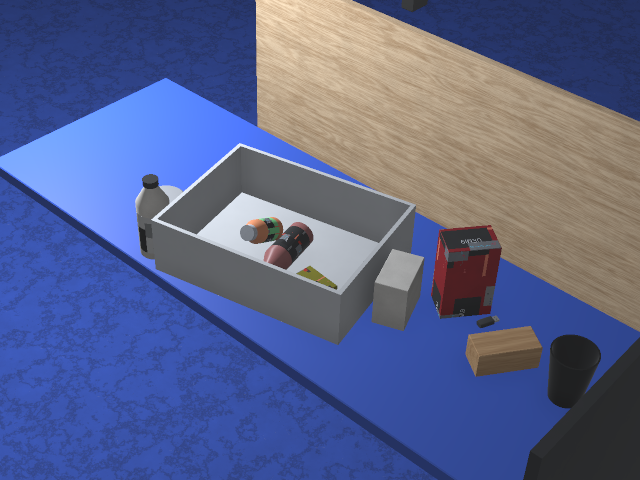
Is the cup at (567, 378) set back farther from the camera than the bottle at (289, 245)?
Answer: No
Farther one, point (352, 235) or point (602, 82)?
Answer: Point (602, 82)
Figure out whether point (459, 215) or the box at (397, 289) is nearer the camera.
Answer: The box at (397, 289)
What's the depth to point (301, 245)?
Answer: Around 2.00 m
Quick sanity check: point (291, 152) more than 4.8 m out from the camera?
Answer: No
